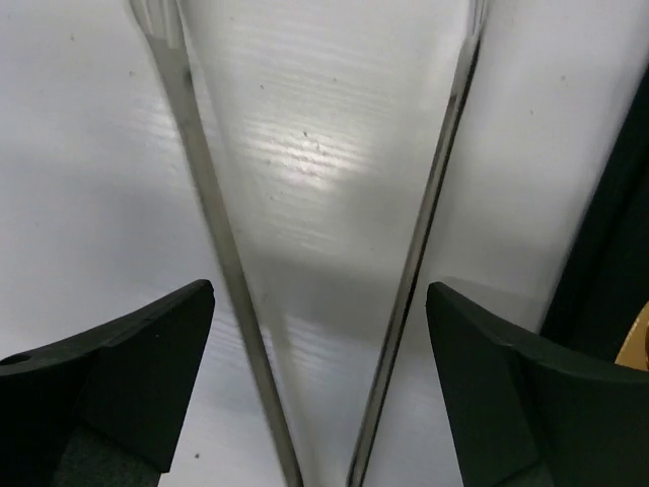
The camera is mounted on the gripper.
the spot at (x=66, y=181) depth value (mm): 179
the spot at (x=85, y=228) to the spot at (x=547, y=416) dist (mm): 191
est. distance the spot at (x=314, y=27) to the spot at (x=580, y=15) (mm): 102
